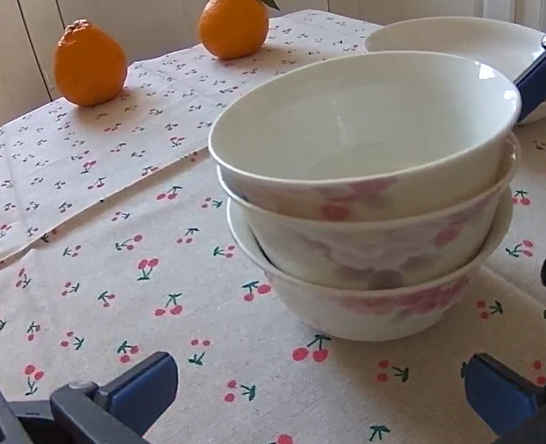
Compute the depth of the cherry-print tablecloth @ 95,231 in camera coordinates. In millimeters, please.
Approx. 277 mm

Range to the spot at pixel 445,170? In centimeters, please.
Approx. 11.0 cm

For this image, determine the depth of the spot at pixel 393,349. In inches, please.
Approx. 7.0 in

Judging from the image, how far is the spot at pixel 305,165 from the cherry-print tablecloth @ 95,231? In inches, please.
Approx. 6.1 in

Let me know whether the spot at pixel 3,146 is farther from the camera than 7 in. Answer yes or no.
Yes

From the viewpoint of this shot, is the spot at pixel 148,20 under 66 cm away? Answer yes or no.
No

